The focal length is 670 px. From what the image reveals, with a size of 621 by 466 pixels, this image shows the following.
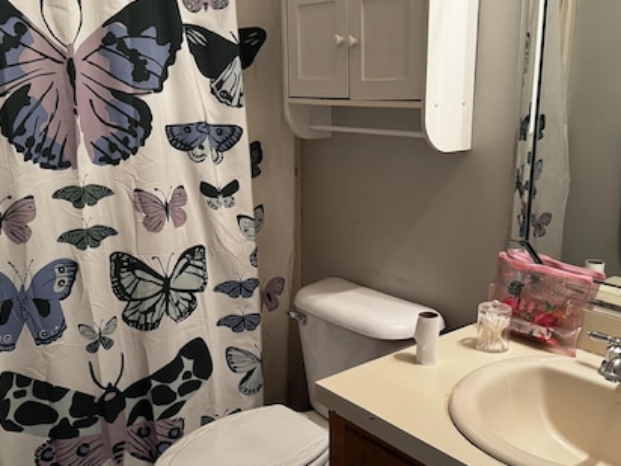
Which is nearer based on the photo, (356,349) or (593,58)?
(593,58)

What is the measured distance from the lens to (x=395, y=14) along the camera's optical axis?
149 centimetres

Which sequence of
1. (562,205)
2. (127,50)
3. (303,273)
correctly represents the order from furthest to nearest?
(303,273), (127,50), (562,205)

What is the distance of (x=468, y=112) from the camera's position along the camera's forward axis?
1561 millimetres

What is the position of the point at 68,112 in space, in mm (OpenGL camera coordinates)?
(-582, 290, -1651)

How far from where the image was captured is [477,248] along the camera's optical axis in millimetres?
1628

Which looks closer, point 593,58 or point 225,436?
point 593,58

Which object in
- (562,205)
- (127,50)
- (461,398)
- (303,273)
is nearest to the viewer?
(461,398)

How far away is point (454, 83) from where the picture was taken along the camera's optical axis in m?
1.51

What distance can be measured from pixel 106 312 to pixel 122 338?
9cm

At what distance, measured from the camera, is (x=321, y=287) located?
191cm

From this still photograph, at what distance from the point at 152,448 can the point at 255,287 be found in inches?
21.4

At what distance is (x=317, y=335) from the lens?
1853 millimetres

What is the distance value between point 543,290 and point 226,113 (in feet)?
3.17

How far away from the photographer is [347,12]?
1.60 meters

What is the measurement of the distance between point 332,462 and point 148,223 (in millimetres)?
828

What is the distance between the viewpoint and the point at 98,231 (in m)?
1.73

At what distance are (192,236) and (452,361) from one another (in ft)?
2.74

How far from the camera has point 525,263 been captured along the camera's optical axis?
1441 millimetres

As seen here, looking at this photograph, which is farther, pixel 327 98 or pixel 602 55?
pixel 327 98

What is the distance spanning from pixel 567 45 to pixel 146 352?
1298 millimetres

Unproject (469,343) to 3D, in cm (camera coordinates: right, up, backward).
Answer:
(35, -24, -144)

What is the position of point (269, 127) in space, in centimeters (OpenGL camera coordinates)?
(-12, 31, -202)
